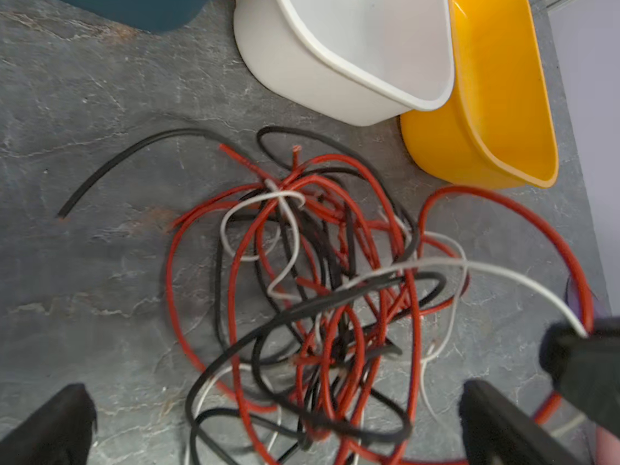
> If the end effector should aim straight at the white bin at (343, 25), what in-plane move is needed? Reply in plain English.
Shift 68 mm right and 67 mm up.
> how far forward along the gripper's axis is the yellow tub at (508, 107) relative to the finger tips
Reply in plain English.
Still 325 mm.
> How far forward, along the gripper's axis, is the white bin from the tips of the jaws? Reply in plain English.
279 mm forward.
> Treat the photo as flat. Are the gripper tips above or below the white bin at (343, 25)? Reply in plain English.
The gripper tips appear below the white bin at (343, 25) in the photo.
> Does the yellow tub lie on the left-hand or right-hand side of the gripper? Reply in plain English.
That's right.
